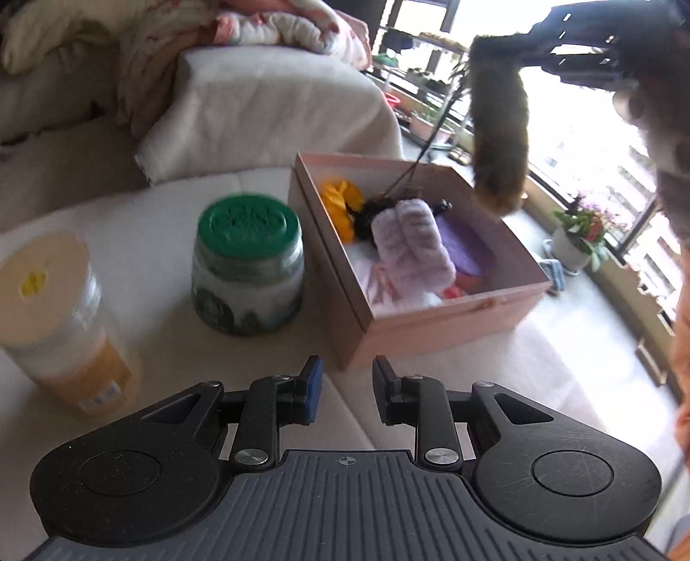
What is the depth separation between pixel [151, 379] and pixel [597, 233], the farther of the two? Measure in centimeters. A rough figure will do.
103 centimetres
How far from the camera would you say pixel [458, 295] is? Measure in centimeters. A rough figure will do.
27 centimetres
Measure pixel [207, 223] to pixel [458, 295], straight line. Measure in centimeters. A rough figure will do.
21 centimetres
